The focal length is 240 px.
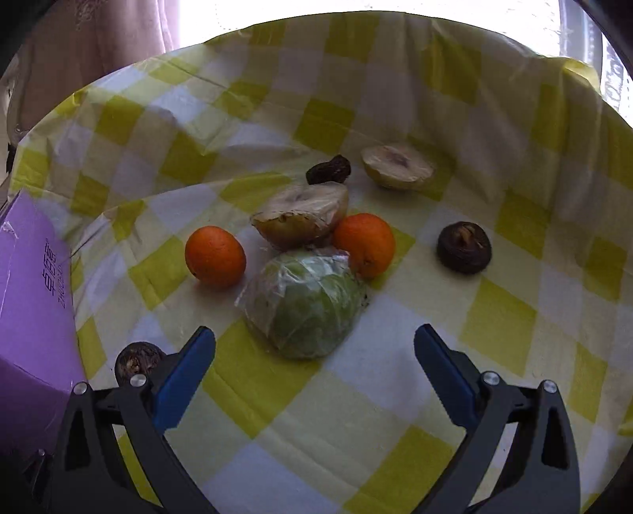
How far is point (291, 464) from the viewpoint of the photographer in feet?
0.290

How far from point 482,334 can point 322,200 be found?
13.1 centimetres

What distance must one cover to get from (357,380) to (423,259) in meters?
0.095

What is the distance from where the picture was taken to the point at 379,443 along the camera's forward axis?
0.092m

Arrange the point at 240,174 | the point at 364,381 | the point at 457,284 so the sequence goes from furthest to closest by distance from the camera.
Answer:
the point at 240,174
the point at 457,284
the point at 364,381

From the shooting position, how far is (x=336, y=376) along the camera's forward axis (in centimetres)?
11.7

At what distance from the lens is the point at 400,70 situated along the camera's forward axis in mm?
163

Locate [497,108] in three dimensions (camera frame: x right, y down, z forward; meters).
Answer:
(0.151, -0.126, 0.130)

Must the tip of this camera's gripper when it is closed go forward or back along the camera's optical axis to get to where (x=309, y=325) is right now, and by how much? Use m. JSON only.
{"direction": "back", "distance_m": 0.019}

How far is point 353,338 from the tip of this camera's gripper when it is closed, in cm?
2.1

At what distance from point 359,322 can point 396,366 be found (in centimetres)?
3.3

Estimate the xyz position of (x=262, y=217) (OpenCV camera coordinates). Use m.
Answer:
(-0.032, -0.026, 0.144)

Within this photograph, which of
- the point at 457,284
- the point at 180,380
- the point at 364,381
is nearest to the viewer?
the point at 180,380

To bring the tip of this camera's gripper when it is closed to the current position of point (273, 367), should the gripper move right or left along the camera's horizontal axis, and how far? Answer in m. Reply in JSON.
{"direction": "left", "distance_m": 0.024}

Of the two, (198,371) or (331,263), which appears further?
(331,263)

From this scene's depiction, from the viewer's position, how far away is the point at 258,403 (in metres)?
0.109

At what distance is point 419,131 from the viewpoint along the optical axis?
0.193 m

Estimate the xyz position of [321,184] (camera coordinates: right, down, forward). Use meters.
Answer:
(0.004, -0.053, 0.164)

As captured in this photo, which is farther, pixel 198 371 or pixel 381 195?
pixel 381 195

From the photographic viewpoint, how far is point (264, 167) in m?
0.241

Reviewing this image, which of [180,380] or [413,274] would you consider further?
[413,274]

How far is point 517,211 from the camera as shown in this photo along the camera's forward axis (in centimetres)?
16.9

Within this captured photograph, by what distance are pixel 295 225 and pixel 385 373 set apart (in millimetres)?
94

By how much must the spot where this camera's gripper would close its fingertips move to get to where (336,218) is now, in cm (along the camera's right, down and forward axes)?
(1.0, -6.1, 0.8)

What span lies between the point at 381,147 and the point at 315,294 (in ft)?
0.541

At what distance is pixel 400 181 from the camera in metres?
0.179

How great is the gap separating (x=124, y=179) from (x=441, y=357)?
0.344 metres
